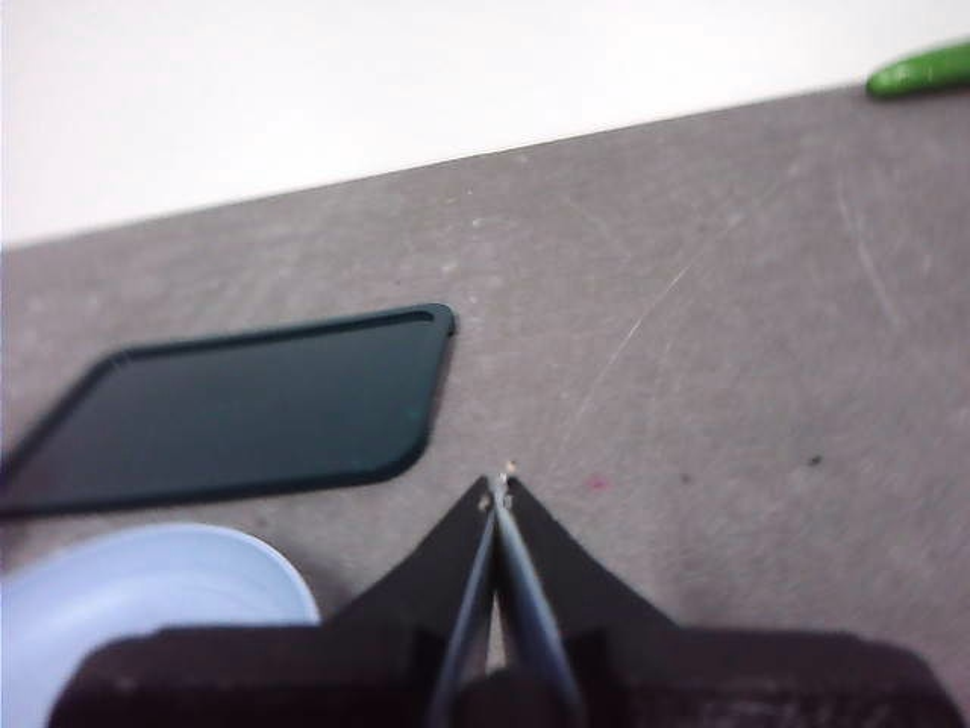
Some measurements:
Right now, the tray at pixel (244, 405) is thirty-two centimetres from the gripper tips.
